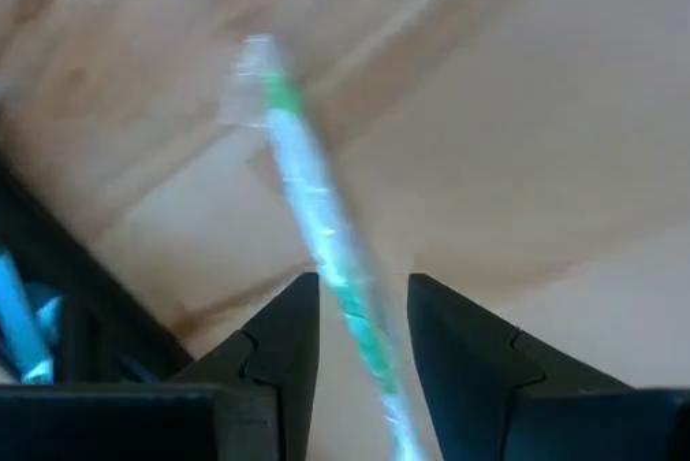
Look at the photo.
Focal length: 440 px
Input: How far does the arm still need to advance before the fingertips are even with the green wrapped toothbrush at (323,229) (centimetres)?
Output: about 4.7 centimetres
